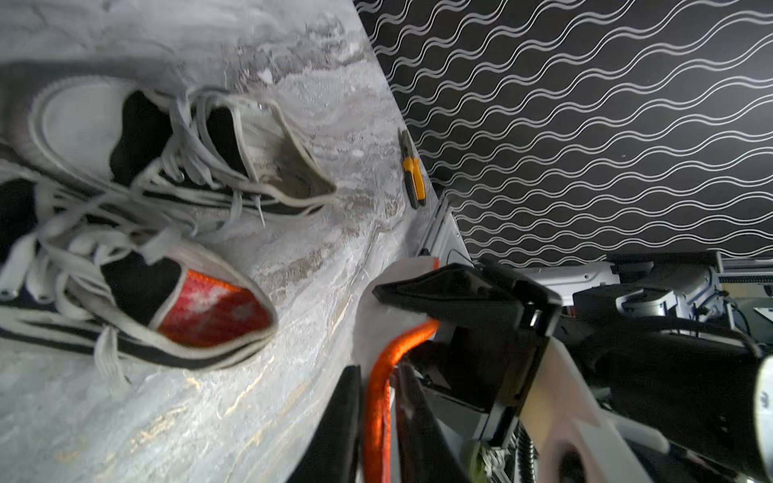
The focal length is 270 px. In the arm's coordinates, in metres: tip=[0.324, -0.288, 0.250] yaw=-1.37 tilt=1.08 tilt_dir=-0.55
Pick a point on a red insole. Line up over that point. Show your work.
Red insole: pixel (213, 314)
Spot straight below the gripper: (380, 380)
Gap right in the image ≈ 0.023 m, ignoring height (the point only appears left of the landing spot because of the viewpoint)
Gap up in the image ≈ 0.013 m
Image right, in the arm's axes = (cos(yaw), sin(yaw)) = (cos(-1.37), sin(-1.37)) = (0.199, -0.980)
Image up, in the arm's axes = (-sin(yaw), cos(yaw)) = (0.980, 0.199)
Move = gap right × image right + gap up × image up = 0.023 × (0.199, -0.980) + 0.013 × (0.980, 0.199) = (0.017, -0.020) m
Goal = tip + move = (0.324, -0.288) + (0.017, -0.020) = (0.341, -0.308) m
Distance to move = √(0.017² + (-0.020)²) = 0.026 m
Lined up before the move (within 0.02 m)? 0.026 ≥ 0.02, so no
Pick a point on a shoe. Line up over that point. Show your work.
Shoe: pixel (233, 137)
Spot straight below the gripper: (380, 380)
Gap right in the image ≈ -0.003 m
Gap up in the image ≈ 0.139 m
Image right, in the arm's axes = (cos(yaw), sin(yaw)) = (cos(-1.37), sin(-1.37)) = (0.199, -0.980)
Image up, in the arm's axes = (-sin(yaw), cos(yaw)) = (0.980, 0.199)
Move = gap right × image right + gap up × image up = -0.003 × (0.199, -0.980) + 0.139 × (0.980, 0.199) = (0.136, 0.031) m
Goal = tip + move = (0.324, -0.288) + (0.136, 0.031) = (0.460, -0.257) m
Distance to move = √(0.136² + 0.031²) = 0.139 m
Lined up before the move (within 0.02 m)? 0.139 ≥ 0.02, so no
